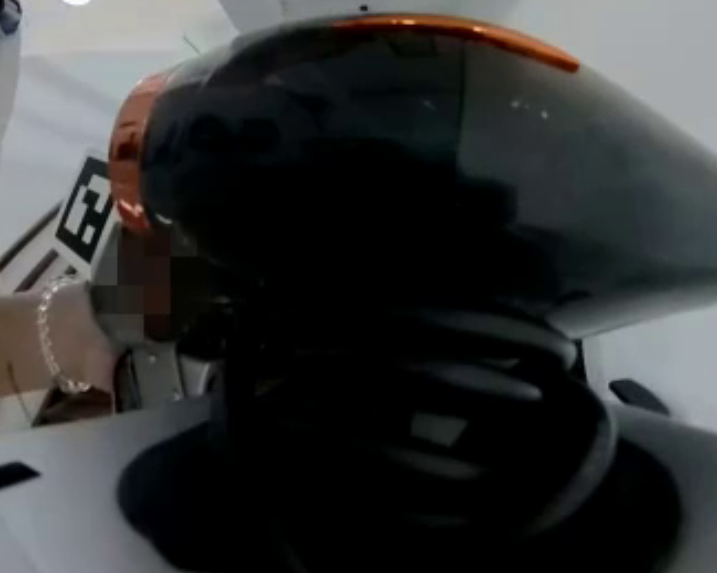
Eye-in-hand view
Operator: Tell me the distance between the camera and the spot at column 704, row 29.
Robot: 31.6 cm
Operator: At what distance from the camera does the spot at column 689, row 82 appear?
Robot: 40.8 cm
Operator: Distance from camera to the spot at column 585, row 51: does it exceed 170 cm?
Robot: No
